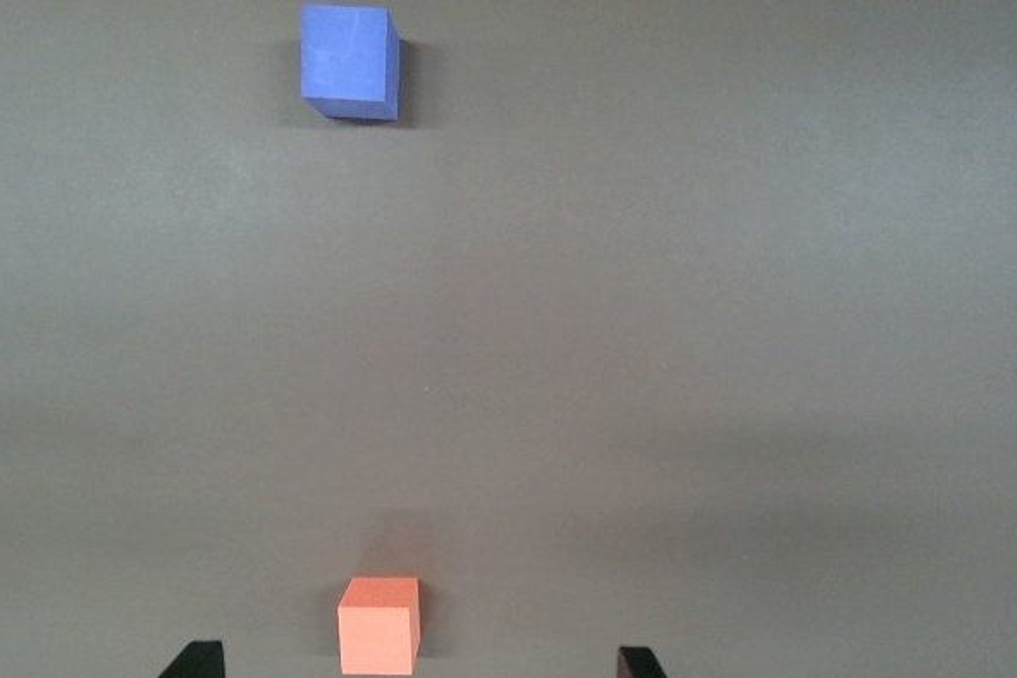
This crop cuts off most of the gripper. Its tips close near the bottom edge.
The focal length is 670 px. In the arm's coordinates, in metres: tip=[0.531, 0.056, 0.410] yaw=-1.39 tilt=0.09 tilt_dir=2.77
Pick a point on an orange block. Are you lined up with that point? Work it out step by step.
Orange block: at (381, 606)
Where the gripper would land: (474, 394)
Error right in the picture ≈ -0.079 m
Error up in the picture ≈ -0.173 m
Picture right, in the arm's axes = (cos(yaw), sin(yaw)) = (cos(-1.39), sin(-1.39)) = (0.180, -0.984)
Picture up, in the arm's axes = (-sin(yaw), cos(yaw)) = (0.984, 0.180)
Move = error right × picture right + error up × picture up = -0.079 × (0.180, -0.984) + (-0.173) × (0.984, 0.180) = (-0.184, 0.047) m
New position = tip + move = (0.531, 0.056) + (-0.184, 0.047) = (0.347, 0.103) m
Length of the move = √((-0.184)² + 0.047²) = 0.190 m
Lined up (within 0.02 m)? 0.190 ≥ 0.02, so no
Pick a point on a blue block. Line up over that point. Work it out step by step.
Blue block: at (350, 42)
Where the gripper would land: (474, 394)
Error right in the picture ≈ -0.083 m
Error up in the picture ≈ 0.259 m
Picture right, in the arm's axes = (cos(yaw), sin(yaw)) = (cos(-1.39), sin(-1.39)) = (0.180, -0.984)
Picture up, in the arm's axes = (-sin(yaw), cos(yaw)) = (0.984, 0.180)
Move = error right × picture right + error up × picture up = -0.083 × (0.180, -0.984) + 0.259 × (0.984, 0.180) = (0.240, 0.128) m
New position = tip + move = (0.531, 0.056) + (0.240, 0.128) = (0.771, 0.184) m
Length of the move = √(0.240² + 0.128²) = 0.272 m
Lined up before the move (within 0.02 m)? 0.272 ≥ 0.02, so no
